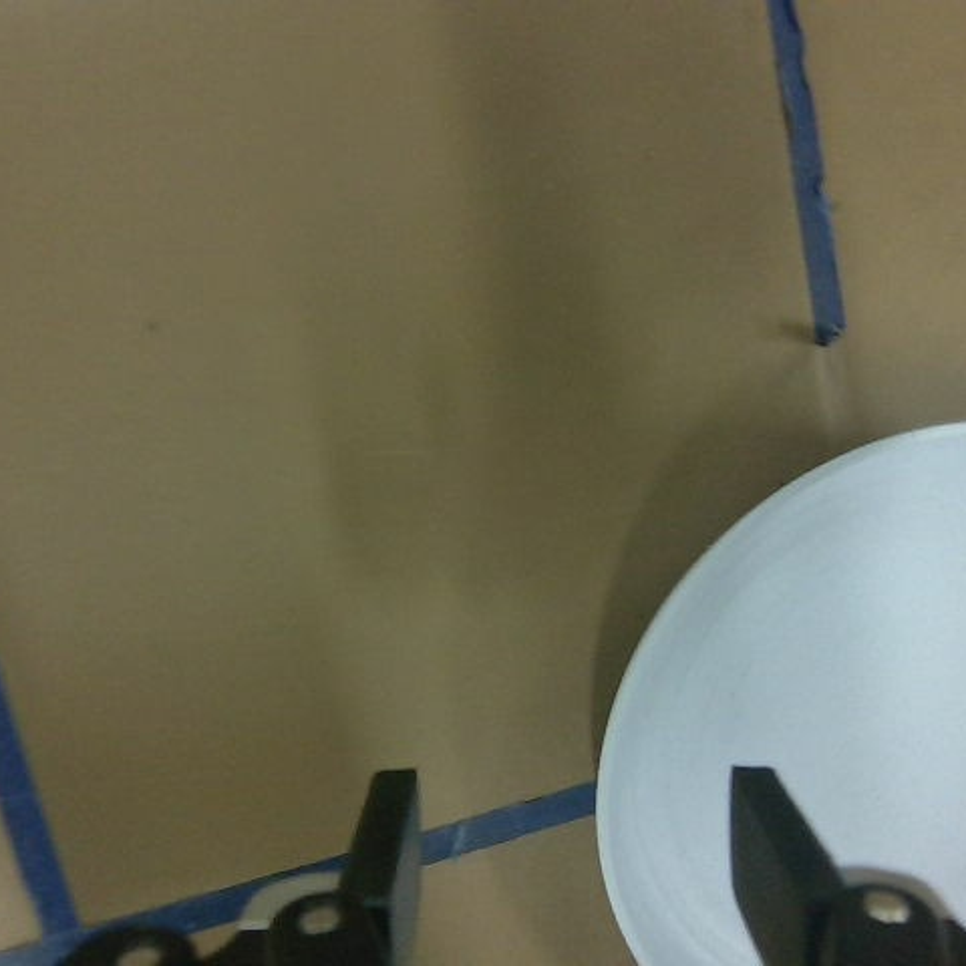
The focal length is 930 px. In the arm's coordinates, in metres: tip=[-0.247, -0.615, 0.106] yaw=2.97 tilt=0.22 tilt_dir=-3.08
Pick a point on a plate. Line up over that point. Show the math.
Plate: at (906, 634)
Going straight down, the gripper lands at: (468, 674)
Error right in the picture: about 0.135 m
Error up in the picture: about 0.002 m
Picture right, in the arm's axes = (cos(yaw), sin(yaw)) = (cos(2.97), sin(2.97)) = (-0.985, 0.171)
Picture up, in the arm's axes = (-sin(yaw), cos(yaw)) = (-0.171, -0.985)
Move = error right * picture right + error up * picture up = 0.135 * (-0.985, 0.171) + 0.002 * (-0.171, -0.985) = (-0.133, 0.021) m
New position = tip + move = (-0.247, -0.615) + (-0.133, 0.021) = (-0.380, -0.594) m
Length of the move = sqrt((-0.133)^2 + 0.021^2) = 0.135 m
Lined up to begin with (within 0.02 m)? 0.135 >= 0.02, so no
